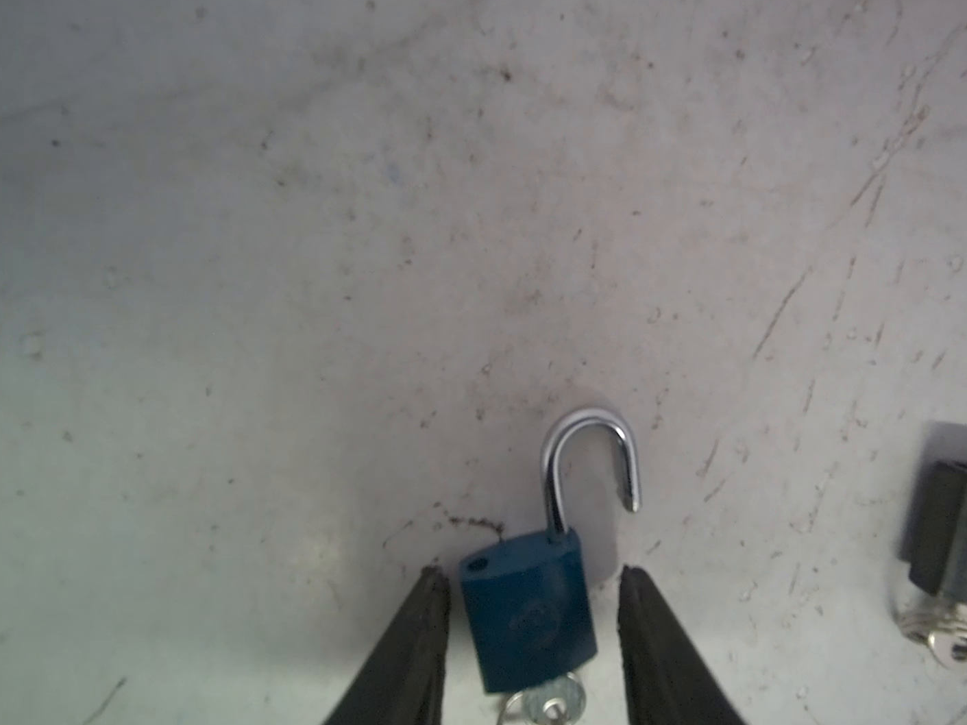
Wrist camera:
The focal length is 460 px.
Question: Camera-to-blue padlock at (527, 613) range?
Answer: 91 mm

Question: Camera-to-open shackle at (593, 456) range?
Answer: 100 mm

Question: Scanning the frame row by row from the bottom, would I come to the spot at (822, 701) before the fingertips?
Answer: yes

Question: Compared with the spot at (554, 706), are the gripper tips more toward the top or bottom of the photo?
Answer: top

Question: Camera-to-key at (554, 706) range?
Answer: 105 mm

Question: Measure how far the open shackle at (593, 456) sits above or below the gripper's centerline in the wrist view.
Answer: up by 21 mm

